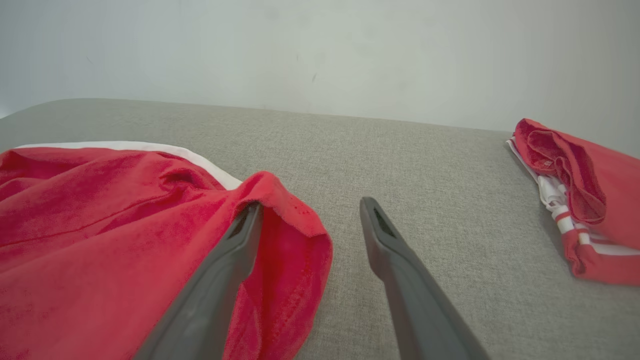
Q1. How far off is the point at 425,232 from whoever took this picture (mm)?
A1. 188 millimeters

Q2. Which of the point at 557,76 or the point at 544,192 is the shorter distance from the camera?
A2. the point at 544,192

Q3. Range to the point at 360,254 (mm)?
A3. 173 millimeters

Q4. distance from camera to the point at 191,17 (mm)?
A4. 464 millimeters

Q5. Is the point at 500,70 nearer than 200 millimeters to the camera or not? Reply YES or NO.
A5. NO

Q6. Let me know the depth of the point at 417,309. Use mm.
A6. 63 millimeters

